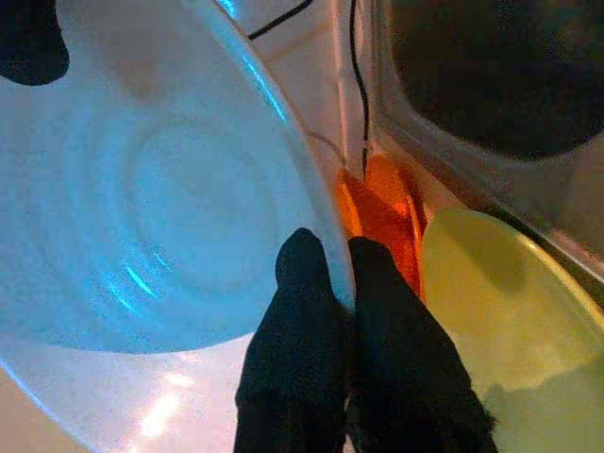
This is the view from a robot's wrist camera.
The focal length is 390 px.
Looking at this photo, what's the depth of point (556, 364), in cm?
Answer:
18.1 cm
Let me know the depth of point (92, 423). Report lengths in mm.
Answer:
165 mm
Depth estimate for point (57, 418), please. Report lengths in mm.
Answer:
162 mm
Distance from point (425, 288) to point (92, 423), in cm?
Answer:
23.8 cm
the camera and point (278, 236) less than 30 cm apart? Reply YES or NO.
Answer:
YES
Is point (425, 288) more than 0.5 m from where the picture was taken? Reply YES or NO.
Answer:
NO
